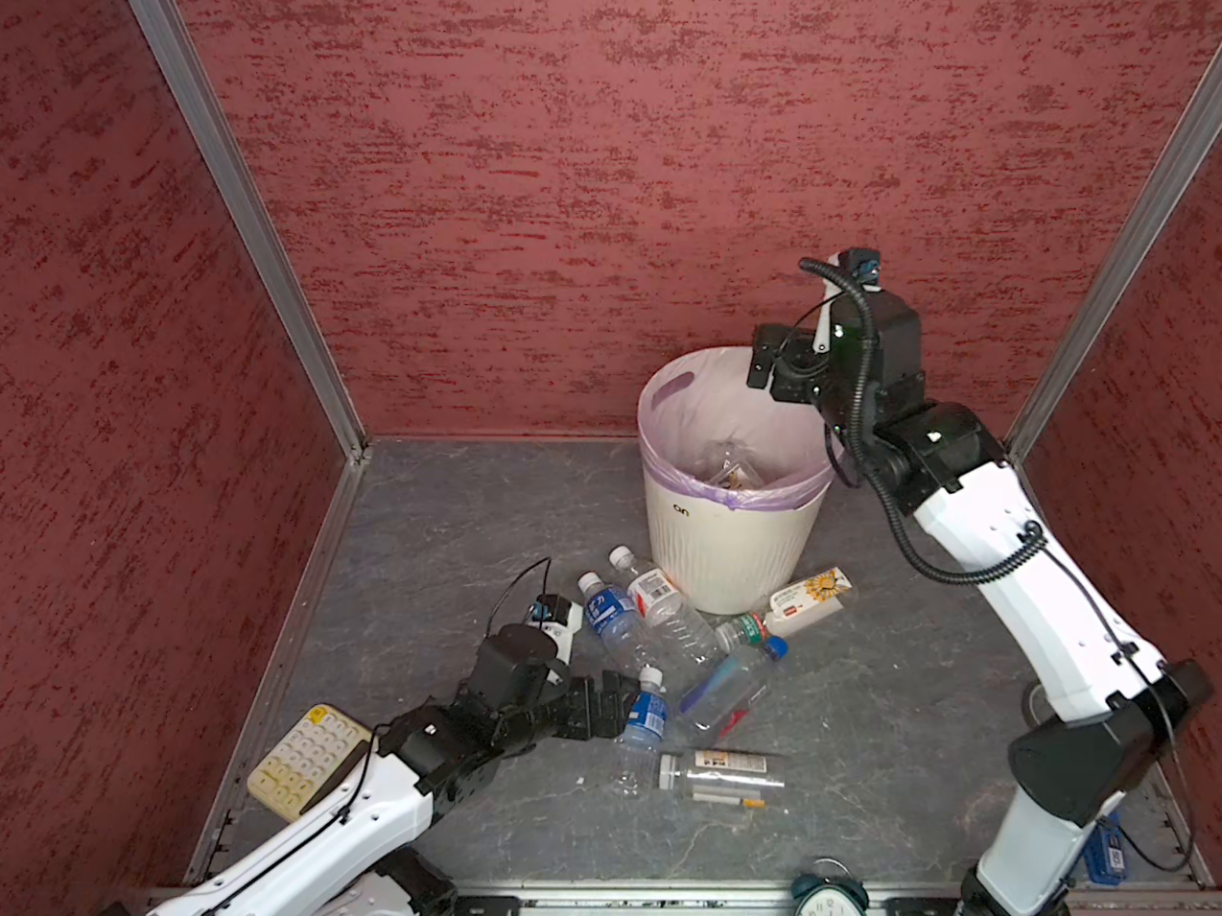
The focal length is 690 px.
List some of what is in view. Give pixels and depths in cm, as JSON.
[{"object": "white ribbed waste bin", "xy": [739, 562], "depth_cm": 90.2}]
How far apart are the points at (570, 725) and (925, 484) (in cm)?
43.0
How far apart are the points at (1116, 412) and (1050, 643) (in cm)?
70.9
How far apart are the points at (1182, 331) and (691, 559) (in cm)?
69.9
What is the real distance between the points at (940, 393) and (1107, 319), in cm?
25.5
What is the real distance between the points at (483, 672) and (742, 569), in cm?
40.5
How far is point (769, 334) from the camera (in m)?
0.66
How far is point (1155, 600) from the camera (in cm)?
92.9
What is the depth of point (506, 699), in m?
0.62
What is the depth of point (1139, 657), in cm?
45.4
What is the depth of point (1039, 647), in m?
0.48
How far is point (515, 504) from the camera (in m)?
1.15
